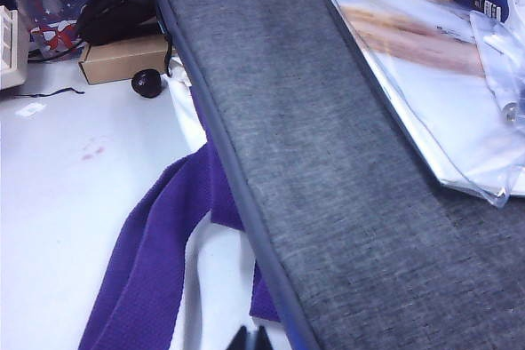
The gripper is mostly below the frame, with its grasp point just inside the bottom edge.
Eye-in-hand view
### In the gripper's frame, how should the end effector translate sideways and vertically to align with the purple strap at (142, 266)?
Left 6.5 cm / down 6.1 cm.

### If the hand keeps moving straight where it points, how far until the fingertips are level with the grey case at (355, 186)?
9.1 cm.

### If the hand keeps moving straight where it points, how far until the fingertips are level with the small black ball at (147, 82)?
33.7 cm.

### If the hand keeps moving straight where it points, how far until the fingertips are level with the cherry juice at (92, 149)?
25.4 cm.

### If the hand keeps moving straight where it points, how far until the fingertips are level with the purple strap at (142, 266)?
8.4 cm.

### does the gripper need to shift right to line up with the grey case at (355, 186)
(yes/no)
Yes.

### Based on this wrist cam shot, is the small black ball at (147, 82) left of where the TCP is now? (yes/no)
Yes.

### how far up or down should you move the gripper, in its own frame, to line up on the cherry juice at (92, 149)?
Down 8.6 cm.

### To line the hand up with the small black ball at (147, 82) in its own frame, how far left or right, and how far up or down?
Left 14.3 cm / down 5.2 cm.

